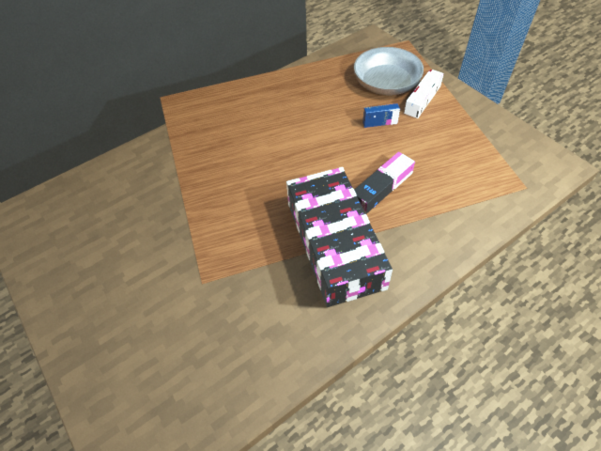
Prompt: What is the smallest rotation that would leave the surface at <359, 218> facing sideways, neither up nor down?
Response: 90°

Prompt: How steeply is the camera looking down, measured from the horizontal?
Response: 54°

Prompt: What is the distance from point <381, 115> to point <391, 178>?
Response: 15.0 cm

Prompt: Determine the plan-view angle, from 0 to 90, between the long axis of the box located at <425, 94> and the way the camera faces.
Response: 35°

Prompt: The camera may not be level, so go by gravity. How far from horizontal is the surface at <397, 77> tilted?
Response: 0°

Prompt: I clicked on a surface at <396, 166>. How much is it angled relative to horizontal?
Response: 0°

